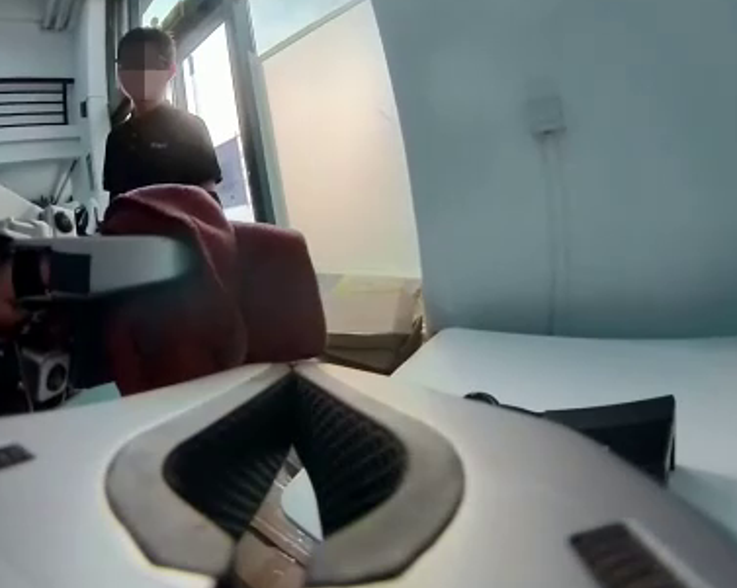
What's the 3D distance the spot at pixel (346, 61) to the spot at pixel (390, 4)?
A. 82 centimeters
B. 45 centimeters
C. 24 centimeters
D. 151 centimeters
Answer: B. 45 centimeters
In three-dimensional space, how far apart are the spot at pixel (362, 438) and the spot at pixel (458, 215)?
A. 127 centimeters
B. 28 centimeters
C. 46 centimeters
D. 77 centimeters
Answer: D. 77 centimeters
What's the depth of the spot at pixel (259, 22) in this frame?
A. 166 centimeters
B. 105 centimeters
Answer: B. 105 centimeters
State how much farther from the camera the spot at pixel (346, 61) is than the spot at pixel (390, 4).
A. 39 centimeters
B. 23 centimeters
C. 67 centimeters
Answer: A. 39 centimeters
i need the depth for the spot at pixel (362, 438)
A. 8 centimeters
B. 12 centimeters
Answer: A. 8 centimeters
